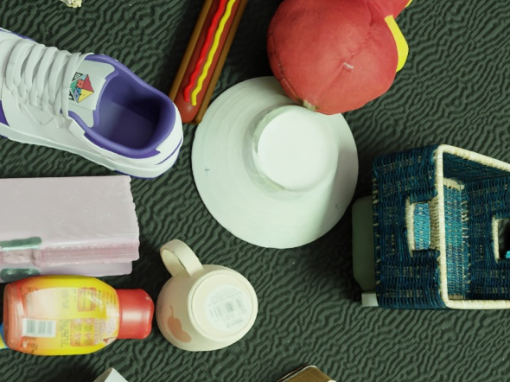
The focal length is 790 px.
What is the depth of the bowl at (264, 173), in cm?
77.8
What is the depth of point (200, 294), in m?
0.688
